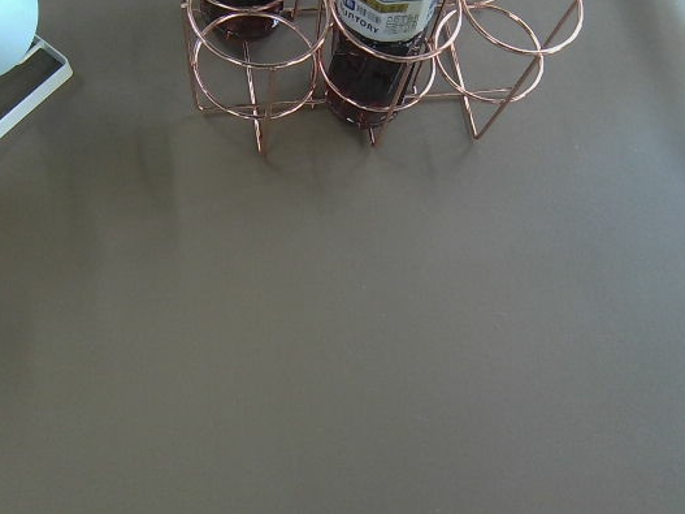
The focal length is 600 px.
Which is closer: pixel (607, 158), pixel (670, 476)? Pixel (670, 476).
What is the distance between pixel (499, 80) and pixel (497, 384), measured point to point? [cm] 25.9 cm.
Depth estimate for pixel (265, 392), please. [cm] 41.1 cm.
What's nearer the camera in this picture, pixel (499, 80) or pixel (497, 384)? Pixel (497, 384).
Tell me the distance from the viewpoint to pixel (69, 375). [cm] 39.4 cm.
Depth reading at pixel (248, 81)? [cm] 47.9 cm.
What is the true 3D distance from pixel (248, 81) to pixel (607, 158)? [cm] 30.7 cm.
